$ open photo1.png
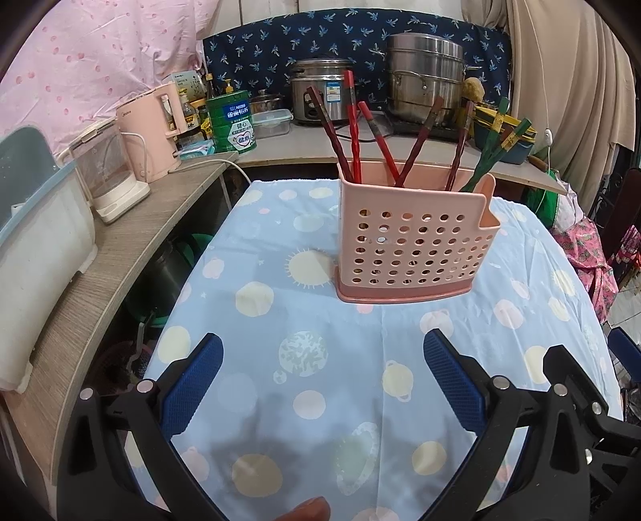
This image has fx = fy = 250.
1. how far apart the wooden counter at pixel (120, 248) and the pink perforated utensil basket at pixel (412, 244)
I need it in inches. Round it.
17 inches
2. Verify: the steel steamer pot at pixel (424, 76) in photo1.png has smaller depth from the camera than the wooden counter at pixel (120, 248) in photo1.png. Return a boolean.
False
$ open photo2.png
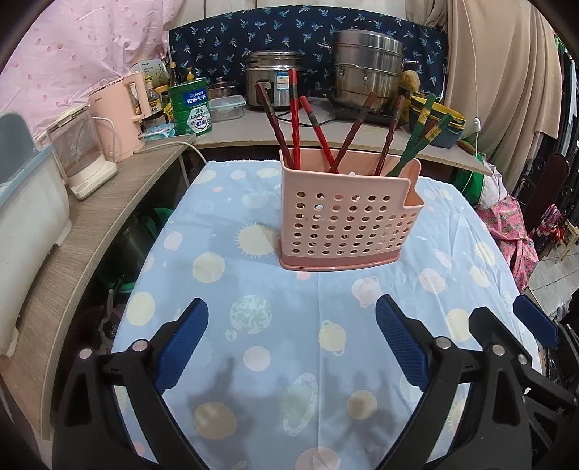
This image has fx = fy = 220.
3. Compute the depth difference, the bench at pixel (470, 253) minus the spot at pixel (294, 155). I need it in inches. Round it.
3 inches farther.
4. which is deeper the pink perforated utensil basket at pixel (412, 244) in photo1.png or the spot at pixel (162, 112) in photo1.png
Probably the spot at pixel (162, 112) in photo1.png.
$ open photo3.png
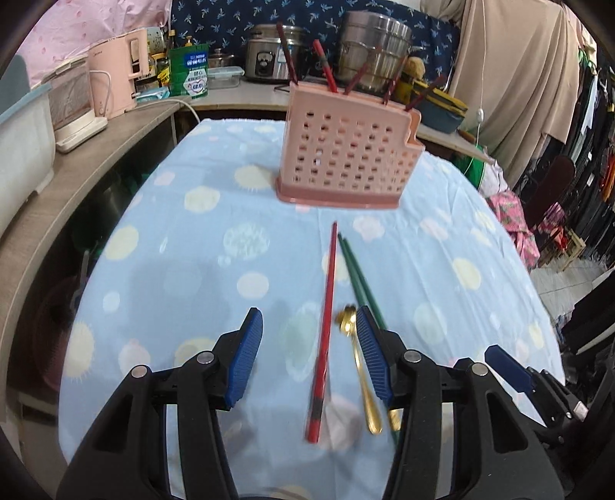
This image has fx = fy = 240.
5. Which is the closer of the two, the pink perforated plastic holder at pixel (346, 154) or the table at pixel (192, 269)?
the table
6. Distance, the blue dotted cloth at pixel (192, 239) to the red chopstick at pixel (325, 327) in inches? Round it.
Close to 7 inches.
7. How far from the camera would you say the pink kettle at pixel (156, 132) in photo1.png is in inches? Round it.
Close to 18 inches.
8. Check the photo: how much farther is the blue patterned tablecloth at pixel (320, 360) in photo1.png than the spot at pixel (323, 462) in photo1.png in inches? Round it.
3 inches farther.
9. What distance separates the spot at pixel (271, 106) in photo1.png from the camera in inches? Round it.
Its depth is about 34 inches.
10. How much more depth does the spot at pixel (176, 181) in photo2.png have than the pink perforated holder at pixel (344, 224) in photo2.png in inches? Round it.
The spot at pixel (176, 181) in photo2.png is 15 inches farther back.
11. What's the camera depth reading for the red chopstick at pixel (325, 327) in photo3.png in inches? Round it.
Depth: 8 inches.
